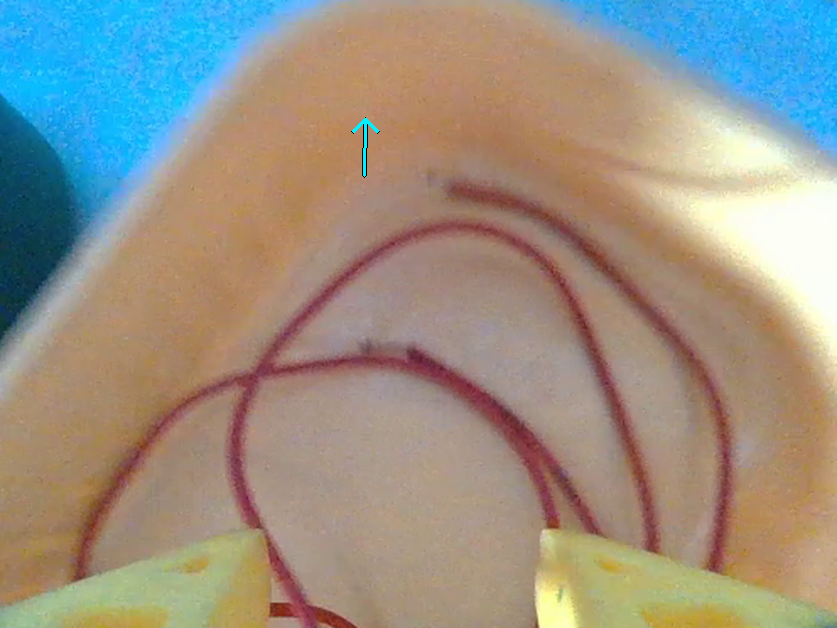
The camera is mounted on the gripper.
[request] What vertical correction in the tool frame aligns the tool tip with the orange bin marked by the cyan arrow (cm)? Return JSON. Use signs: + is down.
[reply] {"down_cm": -4.3}
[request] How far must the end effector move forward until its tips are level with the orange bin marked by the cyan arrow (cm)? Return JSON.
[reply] {"value_cm": 10.5}
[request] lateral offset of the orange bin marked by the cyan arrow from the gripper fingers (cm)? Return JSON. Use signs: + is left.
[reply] {"left_cm": 0.9}
